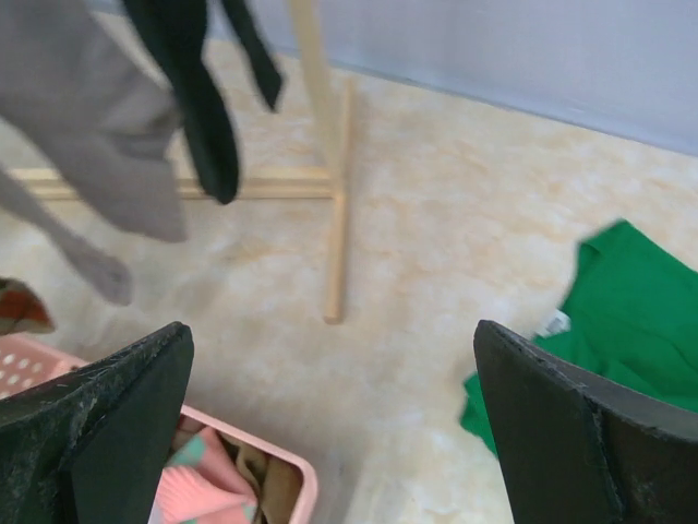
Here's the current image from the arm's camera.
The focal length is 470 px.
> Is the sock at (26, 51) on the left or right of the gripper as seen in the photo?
left
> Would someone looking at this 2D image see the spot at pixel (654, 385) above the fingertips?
no
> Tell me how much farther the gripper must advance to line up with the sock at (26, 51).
approx. 13.1 centimetres
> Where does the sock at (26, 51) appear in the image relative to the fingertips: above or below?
above
